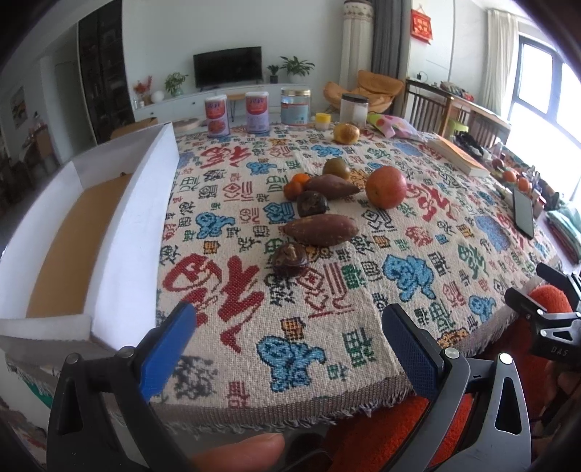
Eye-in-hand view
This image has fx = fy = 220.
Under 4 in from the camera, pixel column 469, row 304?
Nope

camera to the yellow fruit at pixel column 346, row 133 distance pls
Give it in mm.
~507 mm

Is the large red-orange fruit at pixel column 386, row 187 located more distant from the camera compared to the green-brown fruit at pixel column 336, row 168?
Nope

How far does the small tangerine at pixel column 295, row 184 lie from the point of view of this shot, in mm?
~337 mm

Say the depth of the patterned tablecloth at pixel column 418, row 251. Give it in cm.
~27.8 cm

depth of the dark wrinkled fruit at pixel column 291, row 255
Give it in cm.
~24.6 cm

